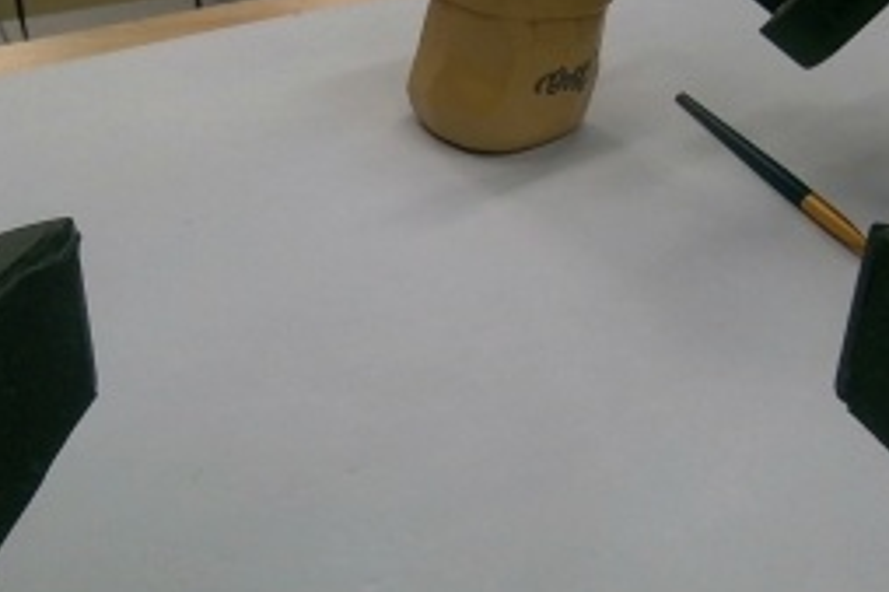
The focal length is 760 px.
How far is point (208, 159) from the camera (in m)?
0.315
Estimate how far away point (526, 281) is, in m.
0.255
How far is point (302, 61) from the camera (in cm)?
41.0
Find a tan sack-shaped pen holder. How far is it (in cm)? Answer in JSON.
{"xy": [502, 85], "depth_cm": 30.8}
